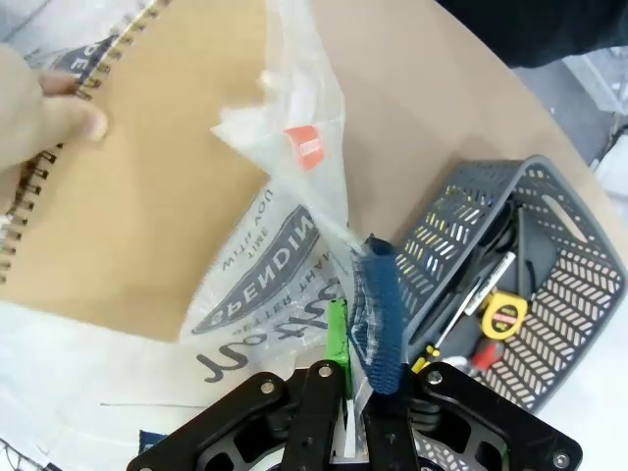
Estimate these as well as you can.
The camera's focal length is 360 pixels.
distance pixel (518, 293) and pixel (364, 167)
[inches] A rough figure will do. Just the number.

10

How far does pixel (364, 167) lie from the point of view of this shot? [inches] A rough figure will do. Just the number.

14

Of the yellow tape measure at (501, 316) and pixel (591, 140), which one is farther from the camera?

pixel (591, 140)

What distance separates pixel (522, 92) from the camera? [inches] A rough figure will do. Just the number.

14

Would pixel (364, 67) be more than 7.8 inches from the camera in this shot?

Yes

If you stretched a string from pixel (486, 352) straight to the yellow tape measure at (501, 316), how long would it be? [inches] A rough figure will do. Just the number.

2

